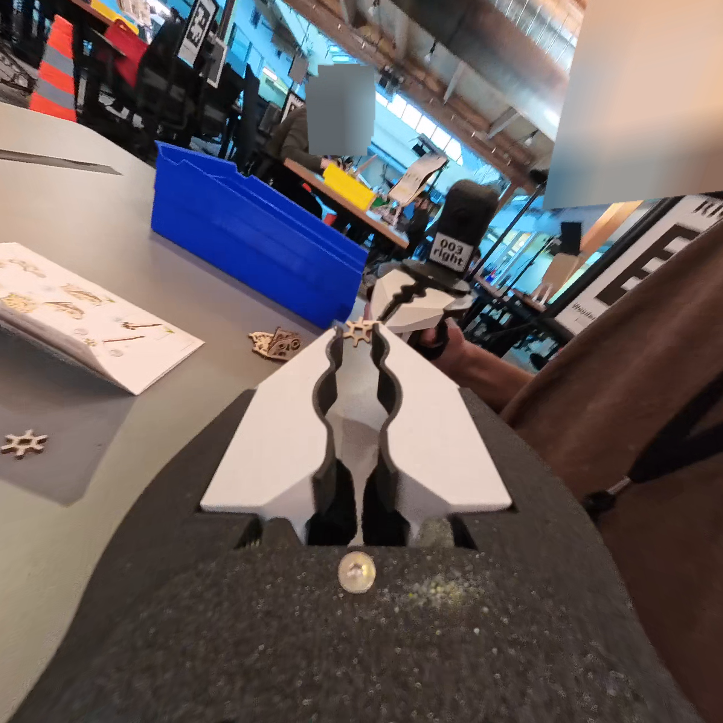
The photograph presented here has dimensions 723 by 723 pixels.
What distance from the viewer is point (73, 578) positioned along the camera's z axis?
0.417ft

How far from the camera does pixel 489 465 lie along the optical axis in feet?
0.24

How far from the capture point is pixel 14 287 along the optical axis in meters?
0.22

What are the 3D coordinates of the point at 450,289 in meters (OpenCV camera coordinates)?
(0.082, -0.066, 0.278)

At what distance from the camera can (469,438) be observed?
0.08m

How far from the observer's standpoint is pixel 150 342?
0.806 ft

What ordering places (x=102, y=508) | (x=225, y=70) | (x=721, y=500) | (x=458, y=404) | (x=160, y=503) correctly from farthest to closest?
1. (x=225, y=70)
2. (x=721, y=500)
3. (x=102, y=508)
4. (x=458, y=404)
5. (x=160, y=503)

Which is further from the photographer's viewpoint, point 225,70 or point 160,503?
point 225,70

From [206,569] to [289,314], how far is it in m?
0.40

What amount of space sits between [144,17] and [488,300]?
14.014 ft

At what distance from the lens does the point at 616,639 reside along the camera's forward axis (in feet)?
0.15

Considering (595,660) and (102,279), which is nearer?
(595,660)

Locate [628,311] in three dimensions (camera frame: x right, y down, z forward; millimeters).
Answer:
(229, -42, 260)

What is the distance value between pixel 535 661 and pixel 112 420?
0.23 meters

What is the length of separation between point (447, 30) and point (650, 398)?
456.9cm

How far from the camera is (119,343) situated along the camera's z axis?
0.23 m

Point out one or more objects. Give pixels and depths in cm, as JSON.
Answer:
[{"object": "blue bin", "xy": [250, 231], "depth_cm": 38.5}, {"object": "loose spare gear", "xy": [24, 443], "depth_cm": 15.3}, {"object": "small wooden gear", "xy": [358, 331], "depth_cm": 15.3}]

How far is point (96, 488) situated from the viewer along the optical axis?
0.15 metres
